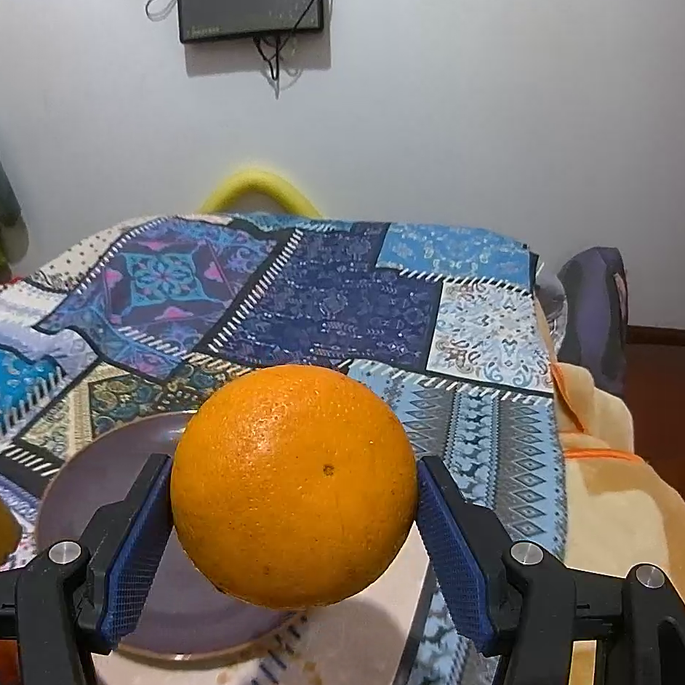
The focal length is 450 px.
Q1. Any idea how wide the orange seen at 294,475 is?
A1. Probably around 5.9cm.

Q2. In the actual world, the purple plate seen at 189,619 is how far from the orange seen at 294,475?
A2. It's about 16.9cm.

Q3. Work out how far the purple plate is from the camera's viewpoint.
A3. About 20.5cm.

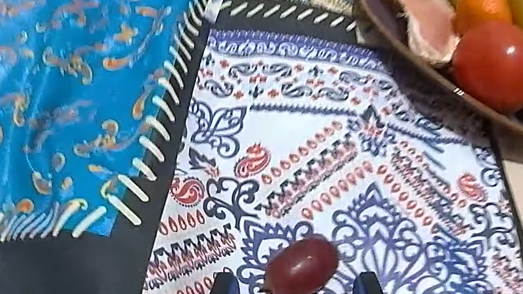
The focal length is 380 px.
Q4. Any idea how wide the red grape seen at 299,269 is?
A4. Probably around 1.9cm.

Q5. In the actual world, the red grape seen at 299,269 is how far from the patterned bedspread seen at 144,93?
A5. It's about 10.1cm.

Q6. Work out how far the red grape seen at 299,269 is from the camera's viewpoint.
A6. About 13.1cm.

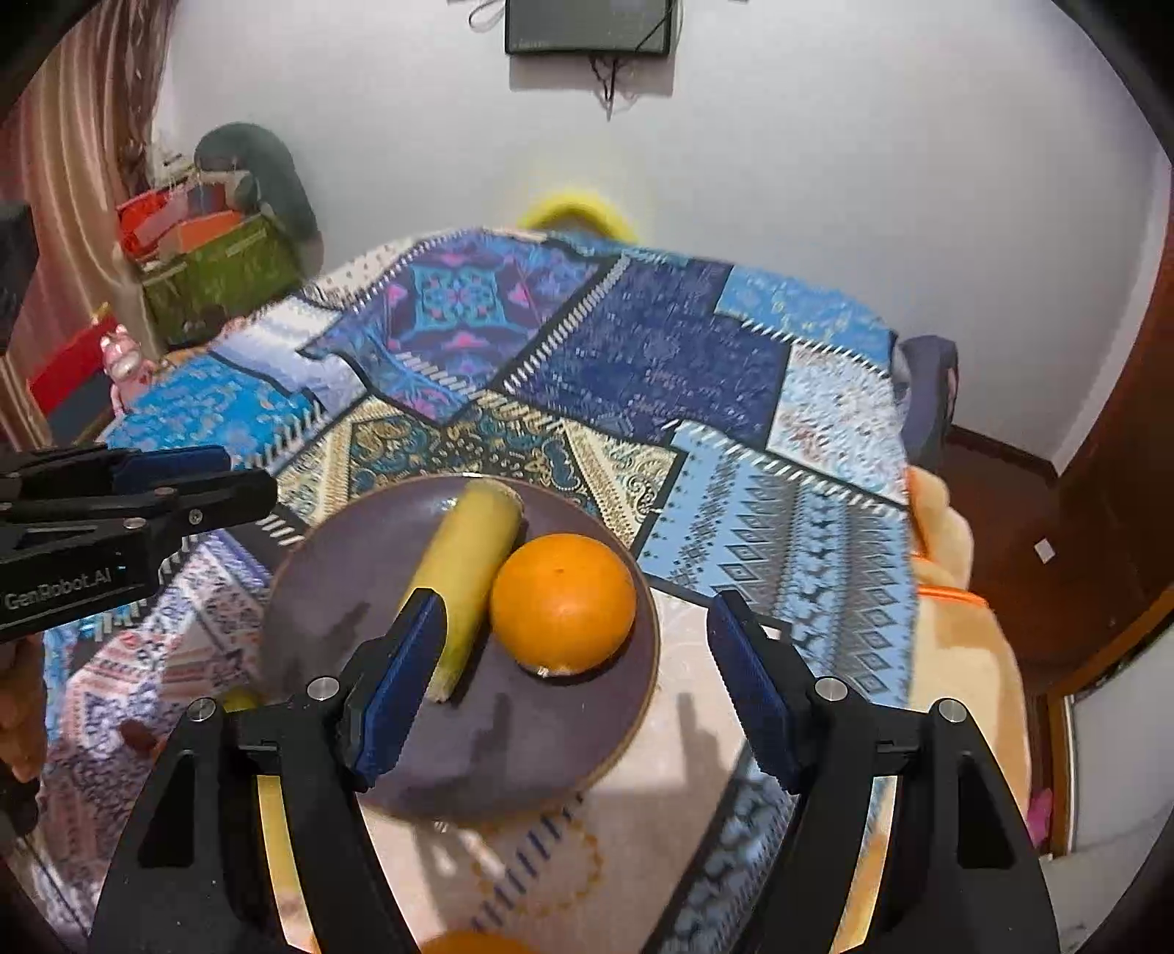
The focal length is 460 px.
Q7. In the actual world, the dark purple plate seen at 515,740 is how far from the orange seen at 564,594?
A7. It's about 6.8cm.

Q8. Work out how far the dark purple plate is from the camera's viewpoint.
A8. About 17.0cm.

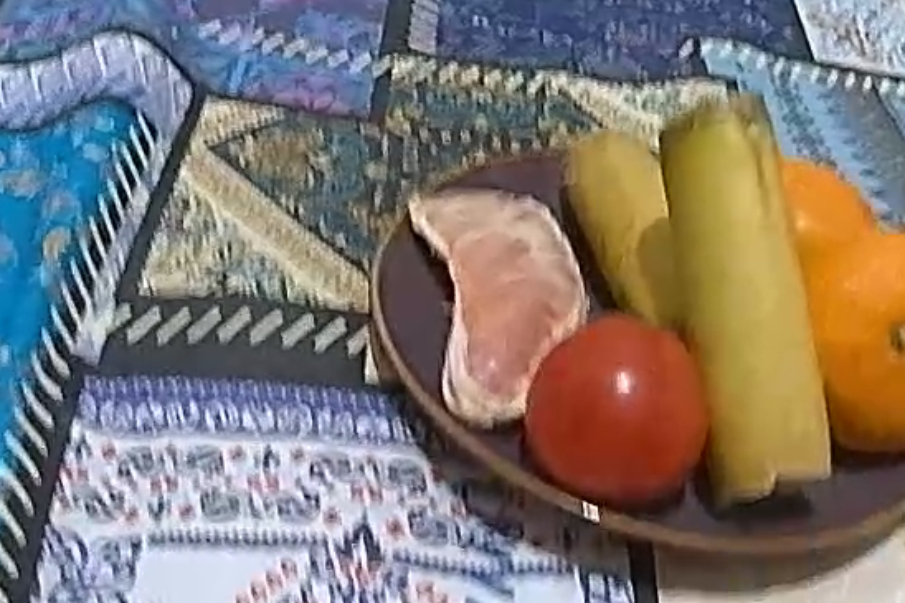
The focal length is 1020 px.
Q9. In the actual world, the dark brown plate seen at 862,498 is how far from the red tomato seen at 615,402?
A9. It's about 8.8cm.

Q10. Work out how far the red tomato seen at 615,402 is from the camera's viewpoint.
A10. About 24.7cm.

